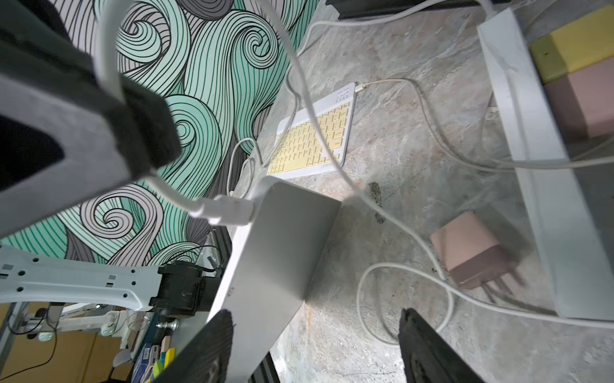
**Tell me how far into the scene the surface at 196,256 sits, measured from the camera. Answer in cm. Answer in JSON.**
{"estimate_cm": 79}

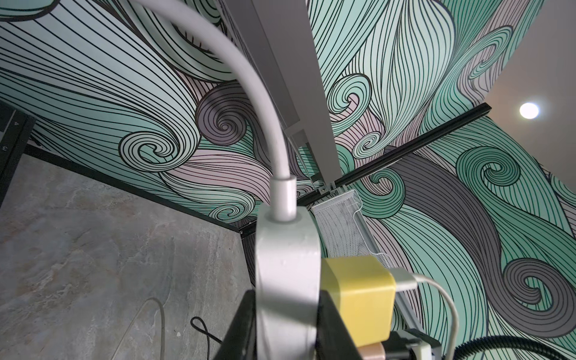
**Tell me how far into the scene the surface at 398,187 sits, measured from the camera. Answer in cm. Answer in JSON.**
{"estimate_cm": 70}

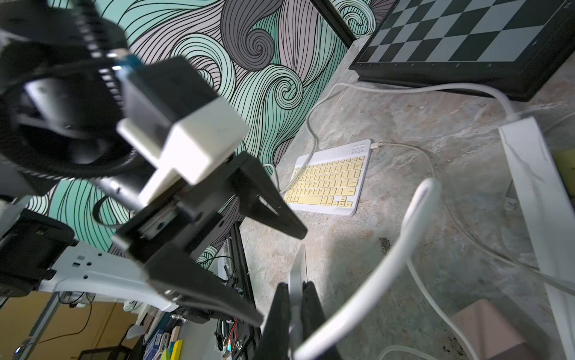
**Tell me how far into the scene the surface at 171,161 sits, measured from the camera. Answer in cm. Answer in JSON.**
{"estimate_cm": 11}

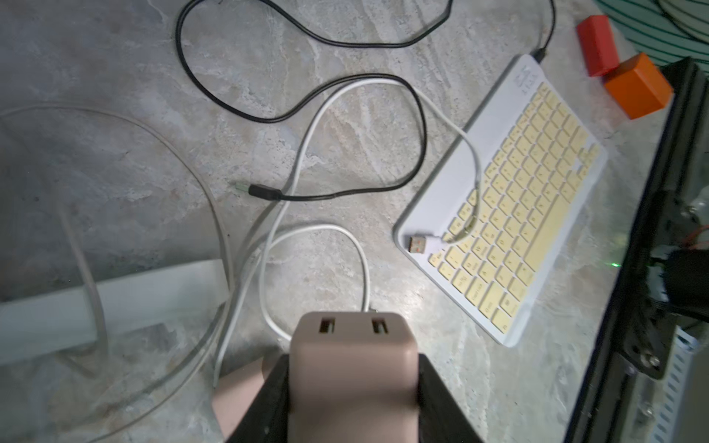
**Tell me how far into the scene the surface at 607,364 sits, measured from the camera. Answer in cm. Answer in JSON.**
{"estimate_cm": 26}

